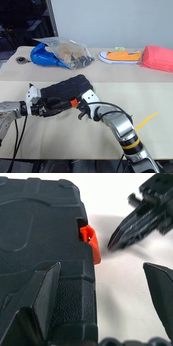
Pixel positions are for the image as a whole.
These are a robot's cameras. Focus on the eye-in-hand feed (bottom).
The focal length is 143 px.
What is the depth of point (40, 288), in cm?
6.7
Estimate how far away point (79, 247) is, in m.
0.119
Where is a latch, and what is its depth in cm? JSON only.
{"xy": [92, 243], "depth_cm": 13.5}
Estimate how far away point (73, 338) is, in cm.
7.6
